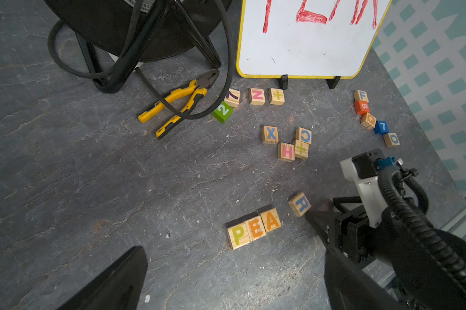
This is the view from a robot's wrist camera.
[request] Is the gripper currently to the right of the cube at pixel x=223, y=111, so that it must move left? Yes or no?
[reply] yes
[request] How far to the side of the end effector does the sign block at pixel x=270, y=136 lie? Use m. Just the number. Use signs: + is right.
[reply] 0.071
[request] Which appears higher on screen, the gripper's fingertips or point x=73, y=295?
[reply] the gripper's fingertips
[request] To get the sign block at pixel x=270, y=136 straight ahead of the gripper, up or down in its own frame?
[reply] down
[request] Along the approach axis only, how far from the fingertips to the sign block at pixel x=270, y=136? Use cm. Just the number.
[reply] 26.9
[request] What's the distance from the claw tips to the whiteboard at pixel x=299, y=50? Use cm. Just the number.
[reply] 40.4
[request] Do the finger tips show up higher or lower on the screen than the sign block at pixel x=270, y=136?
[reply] lower
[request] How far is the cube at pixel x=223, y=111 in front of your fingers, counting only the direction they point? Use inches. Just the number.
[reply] 10.8
